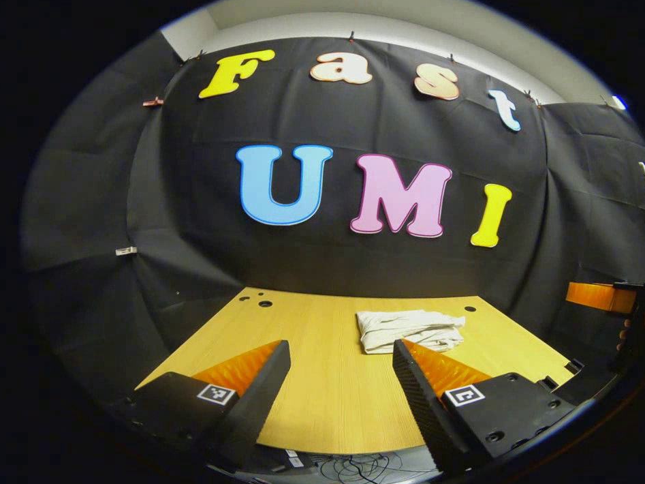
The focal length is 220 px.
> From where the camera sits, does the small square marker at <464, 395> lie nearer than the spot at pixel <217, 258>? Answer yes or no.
Yes.
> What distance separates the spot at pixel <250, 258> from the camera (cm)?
Approx. 75.8 centimetres.
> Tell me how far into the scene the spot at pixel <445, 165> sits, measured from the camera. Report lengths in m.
Approx. 0.594 metres.
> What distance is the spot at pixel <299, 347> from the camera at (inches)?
Approx. 20.5 inches.
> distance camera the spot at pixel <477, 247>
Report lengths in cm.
Approx. 66.7 centimetres.
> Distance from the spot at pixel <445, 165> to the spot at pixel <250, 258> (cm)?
Approx. 76.7 centimetres.
